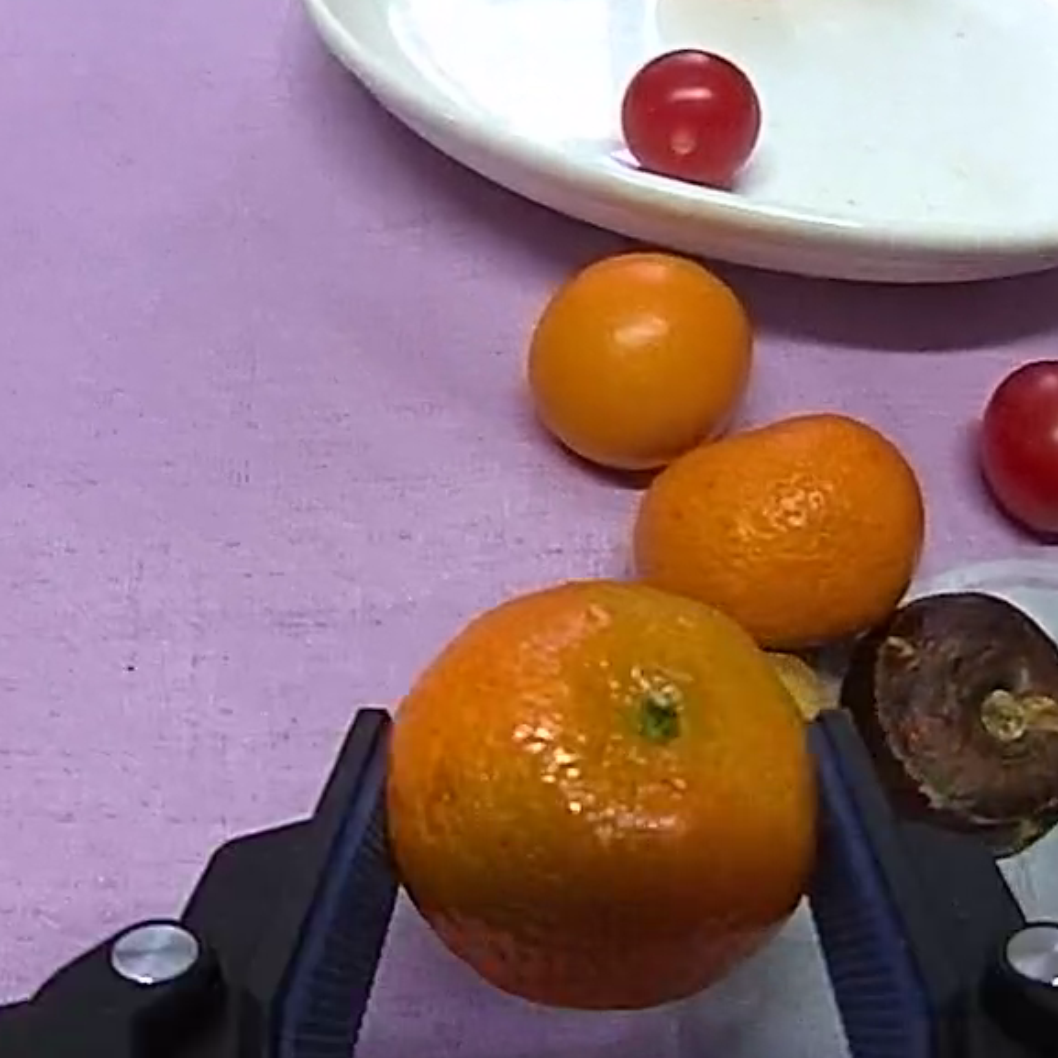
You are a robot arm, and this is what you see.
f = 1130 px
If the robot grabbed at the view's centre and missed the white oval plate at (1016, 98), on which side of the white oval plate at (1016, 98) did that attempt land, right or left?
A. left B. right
A. left
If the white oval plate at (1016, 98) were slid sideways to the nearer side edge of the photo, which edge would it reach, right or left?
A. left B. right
B. right
